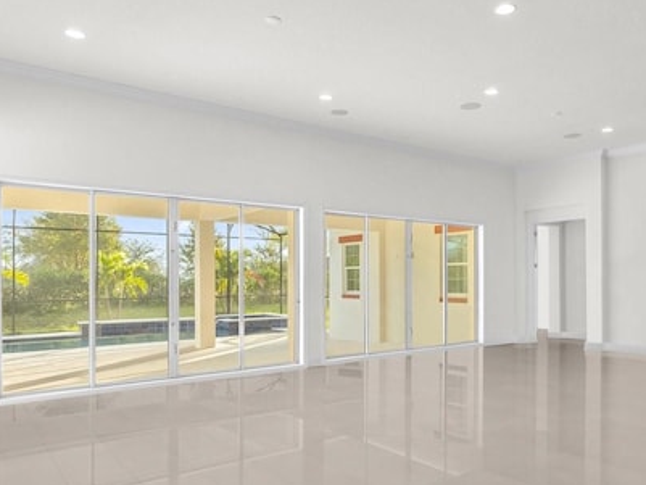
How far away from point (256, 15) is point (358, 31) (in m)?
0.94

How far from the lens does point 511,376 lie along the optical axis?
7357mm

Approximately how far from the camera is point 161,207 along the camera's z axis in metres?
8.46

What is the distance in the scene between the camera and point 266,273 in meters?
8.82

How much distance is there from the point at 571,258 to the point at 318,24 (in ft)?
28.9

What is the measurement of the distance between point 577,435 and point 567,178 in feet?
22.9

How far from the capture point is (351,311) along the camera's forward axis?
10.3m

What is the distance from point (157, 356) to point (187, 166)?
354 cm

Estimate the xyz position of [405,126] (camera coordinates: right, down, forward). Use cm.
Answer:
(127, -176, 867)

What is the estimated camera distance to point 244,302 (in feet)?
27.1

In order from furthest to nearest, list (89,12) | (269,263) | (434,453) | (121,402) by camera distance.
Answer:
(269,263) > (121,402) > (89,12) > (434,453)

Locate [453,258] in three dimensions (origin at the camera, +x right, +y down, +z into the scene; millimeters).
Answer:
(2562, 317, 10866)

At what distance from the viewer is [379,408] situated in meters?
5.75

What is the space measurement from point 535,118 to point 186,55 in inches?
189

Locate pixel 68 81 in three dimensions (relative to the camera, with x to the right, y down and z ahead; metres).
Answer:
(-2.86, -1.82, 7.02)

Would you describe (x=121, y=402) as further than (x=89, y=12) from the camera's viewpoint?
Yes

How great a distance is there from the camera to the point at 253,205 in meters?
8.30

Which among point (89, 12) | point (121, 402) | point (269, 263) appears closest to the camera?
point (89, 12)

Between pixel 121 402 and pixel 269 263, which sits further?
pixel 269 263

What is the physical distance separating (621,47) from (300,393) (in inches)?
200

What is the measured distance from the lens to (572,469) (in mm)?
3668

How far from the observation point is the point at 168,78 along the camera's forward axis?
22.9ft

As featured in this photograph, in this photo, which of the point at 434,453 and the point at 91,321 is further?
the point at 91,321
